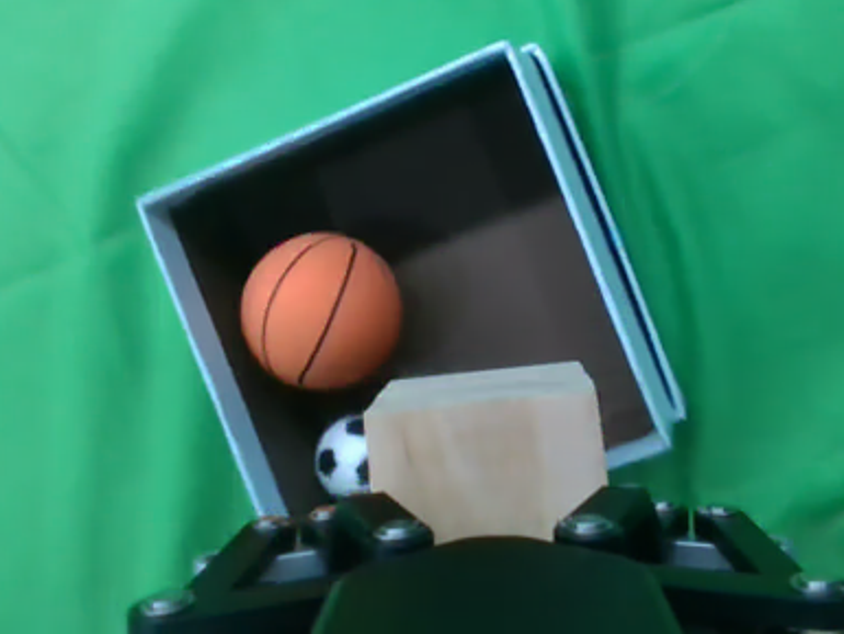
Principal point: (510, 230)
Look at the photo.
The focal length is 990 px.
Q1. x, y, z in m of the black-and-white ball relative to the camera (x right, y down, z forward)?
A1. -0.065, 0.087, 0.381

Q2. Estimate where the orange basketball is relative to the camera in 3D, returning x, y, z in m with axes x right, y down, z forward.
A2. -0.068, 0.026, 0.356

